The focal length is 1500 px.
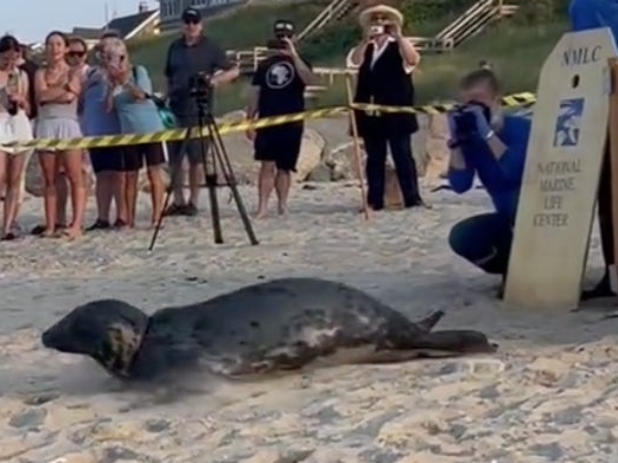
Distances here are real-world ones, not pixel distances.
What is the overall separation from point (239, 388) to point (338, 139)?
16.0 m

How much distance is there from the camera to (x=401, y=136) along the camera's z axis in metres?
13.2

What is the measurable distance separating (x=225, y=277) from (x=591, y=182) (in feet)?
9.17

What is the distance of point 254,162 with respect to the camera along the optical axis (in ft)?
62.9

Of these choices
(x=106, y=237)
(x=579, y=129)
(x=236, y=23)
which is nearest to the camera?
(x=579, y=129)

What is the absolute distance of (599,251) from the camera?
30.7 feet

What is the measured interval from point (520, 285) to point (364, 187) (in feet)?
20.5

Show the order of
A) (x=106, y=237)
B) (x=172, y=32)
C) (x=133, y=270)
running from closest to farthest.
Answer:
(x=133, y=270) → (x=106, y=237) → (x=172, y=32)

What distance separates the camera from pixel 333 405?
541cm

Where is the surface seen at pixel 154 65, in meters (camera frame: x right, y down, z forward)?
(-5.30, -5.72, 51.33)

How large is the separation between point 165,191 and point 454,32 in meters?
37.3

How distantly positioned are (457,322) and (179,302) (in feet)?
5.87

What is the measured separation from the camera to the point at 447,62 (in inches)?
1651

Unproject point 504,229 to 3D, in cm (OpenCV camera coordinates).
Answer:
(103, -1, 795)

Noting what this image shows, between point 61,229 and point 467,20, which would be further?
point 467,20

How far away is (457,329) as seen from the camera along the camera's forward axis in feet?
22.4

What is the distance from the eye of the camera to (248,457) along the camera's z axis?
15.6 feet

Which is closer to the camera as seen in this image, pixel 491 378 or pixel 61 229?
pixel 491 378

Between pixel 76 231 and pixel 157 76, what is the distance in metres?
34.4

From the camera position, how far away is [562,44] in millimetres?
7444

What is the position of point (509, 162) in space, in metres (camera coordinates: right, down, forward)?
(1.05, -0.36, 7.90)

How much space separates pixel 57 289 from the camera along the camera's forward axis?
911 cm

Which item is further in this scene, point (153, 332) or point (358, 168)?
point (358, 168)
